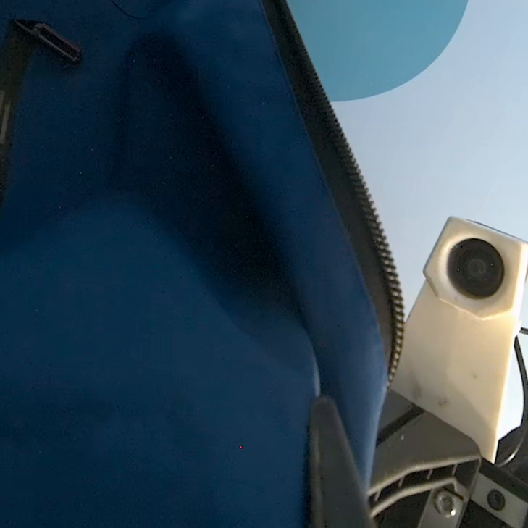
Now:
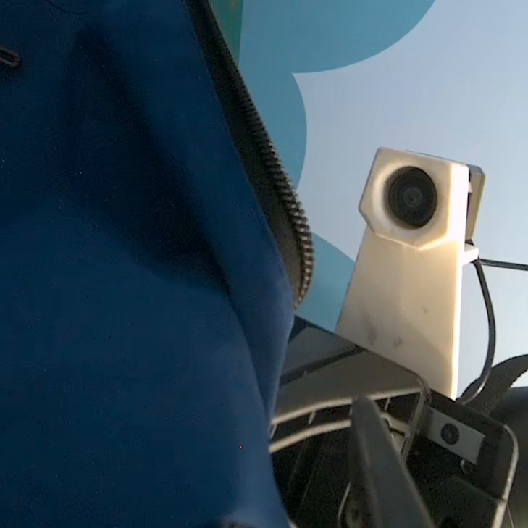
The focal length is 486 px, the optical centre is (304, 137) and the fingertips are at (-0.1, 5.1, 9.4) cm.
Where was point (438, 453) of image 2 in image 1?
[482, 517]
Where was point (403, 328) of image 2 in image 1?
[448, 388]
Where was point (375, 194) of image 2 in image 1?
[441, 260]
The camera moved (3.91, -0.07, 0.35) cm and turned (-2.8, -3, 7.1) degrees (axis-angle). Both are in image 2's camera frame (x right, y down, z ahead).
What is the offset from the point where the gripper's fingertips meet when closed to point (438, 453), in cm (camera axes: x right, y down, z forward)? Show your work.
Match in image 1: (482, 517)
Lens distortion: small
Corrected for the turn = (482, 517) rotated by (2.8, 3, -7.1) degrees = (549, 462)
Disparity in x = 549 - 438 = 111 px
Pixels from centre = 549 - 304 = 245 px
Depth = (focal length · move right - pixels from centre · move ahead) / disparity = (486 · 3.91 - 245 · 0.35) / 111 = (1900.26 - 85.75) / 111 = 1814.51 / 111 = 16.3 cm
Right of the camera ≈ 4.5 cm
Down from the camera ≈ 9.8 cm
From the fingertips = (right, down, depth) - fingertips = (4.5, 9.8, 16.3) - (-0.1, 5.1, 9.4) = (4.6, 4.7, 6.9) cm
Between the fingers? no
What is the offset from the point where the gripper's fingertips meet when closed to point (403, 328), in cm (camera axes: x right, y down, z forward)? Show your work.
Match in image 1: (448, 388)
Lens distortion: small
Corrected for the turn = (448, 388) rotated by (2.8, 3, -7.1) degrees = (501, 342)
Disparity in x = 501 - 403 = 98 px
Pixels from centre = 501 - 304 = 197 px
Depth = (focal length · move right - pixels from centre · move ahead) / disparity = (486 · 3.91 - 197 · 0.35) / 98 = (1900.26 - 68.95) / 98 = 1831.31 / 98 = 18.7 cm
Right of the camera ≈ 3.8 cm
Down from the camera ≈ 6.8 cm
From the fingertips = (right, down, depth) - fingertips = (3.8, 6.8, 18.7) - (-0.1, 5.1, 9.4) = (3.9, 1.7, 9.3) cm
Between the fingers? no
